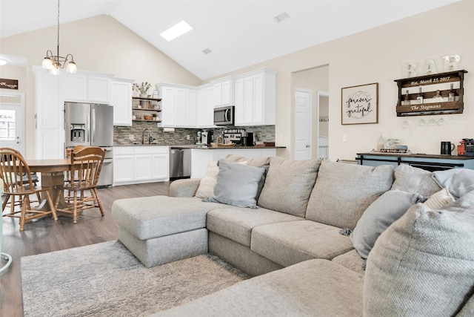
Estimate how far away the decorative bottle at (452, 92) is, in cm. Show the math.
Opposite edges: (451, 83), (452, 101)
Actual size ~ 22.3 cm
Apparent size = sqrt((452 - 451)**2 + (101 - 83)**2) = 18 px
Focal length ~ 320 px
Distance from the camera = focal length * actual size / apparent size = 320 * 22.3 / 18 = 396.4 cm
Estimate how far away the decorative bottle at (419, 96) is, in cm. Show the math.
Opposite edges: (420, 86), (419, 104)
Actual size ~ 23.5 cm
Apparent size = sqrt((420 - 419)**2 + (104 - 86)**2) = 18 px
Distance from the camera = focal length * actual size / apparent size = 320 * 23.5 / 18 = 417.8 cm
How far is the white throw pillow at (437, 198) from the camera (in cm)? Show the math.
Opposite edges: (427, 207), (451, 193)
Actual size ~ 12.6 cm
Apparent size = sqrt((451 - 427)**2 + (207 - 193)**2) = 28 px
Distance from the camera = focal length * actual size / apparent size = 320 * 12.6 / 28 = 144.0 cm
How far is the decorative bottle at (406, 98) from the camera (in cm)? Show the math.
Opposite edges: (406, 89), (408, 104)
Actual size ~ 21.9 cm
Apparent size = sqrt((408 - 406)**2 + (104 - 89)**2) = 15 px
Distance from the camera = focal length * actual size / apparent size = 320 * 21.9 / 15 = 467.2 cm
